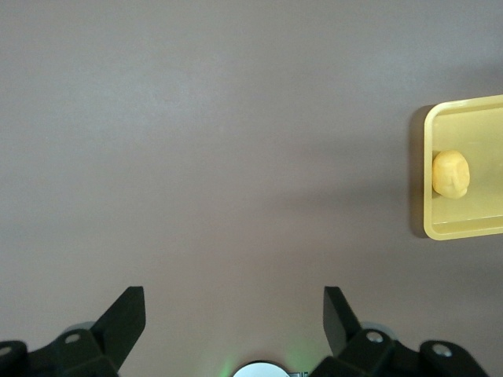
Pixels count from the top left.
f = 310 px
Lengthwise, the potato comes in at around 8.7 centimetres.
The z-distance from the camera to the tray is 59.4 centimetres.
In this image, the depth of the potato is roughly 53.7 centimetres.
